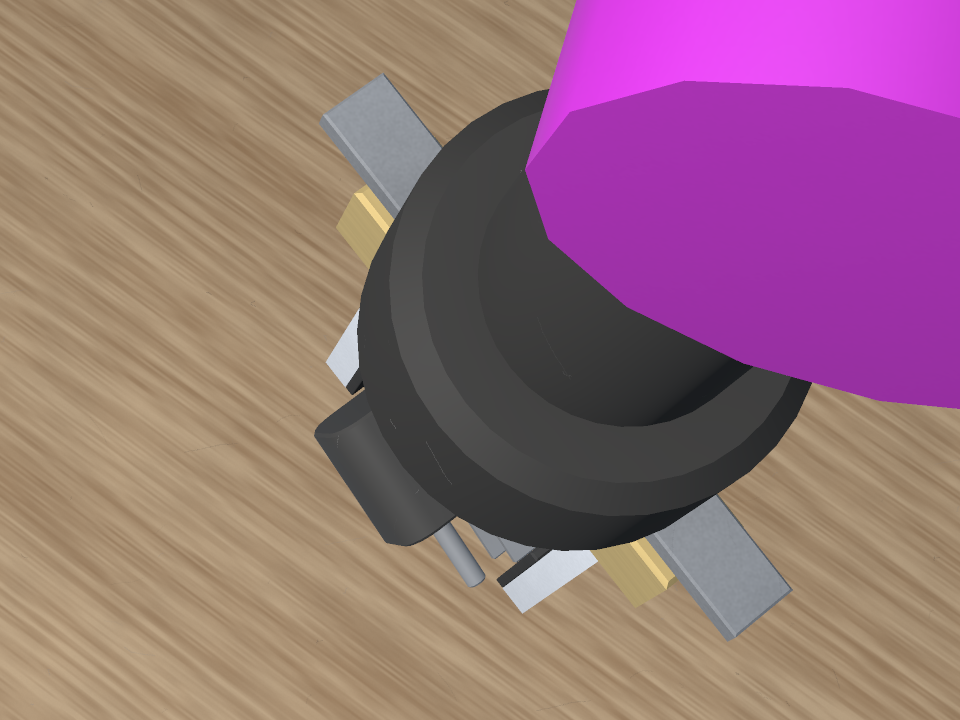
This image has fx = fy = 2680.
Question: Not the pixel distance, the real one: how far is the spot at <59, 18> from the spot at <696, 299>? Give it in inches. Number only.
Answer: 56.4

Question: What is the true 3D distance from the spot at <524, 355> to the spot at <75, 702>? Give it in inches. Number only.
Answer: 45.6

Question: From the camera, how far is the spot at <696, 299>? Give it in inches. Number only.
Answer: 12.3

Question: Looking at this photo, is the spot at <524, 355> or the spot at <737, 19> farther from where the picture was taken?
Answer: spot at <524, 355>

Question: Is the spot at <239, 348> nearer to the camera than the spot at <460, 143>, or the other way round?
Answer: spot at <460, 143>

Question: Check: the spot at <75, 702> nearer than 38 inches to camera?
Answer: No.

Question: how far is it the spot at <460, 143> to the spot at <737, 19>
Give it in inches. Number only.
Answer: 7.4

Question: I'm checking: the spot at <59, 18> further than 100 inches from the camera?
Answer: No.

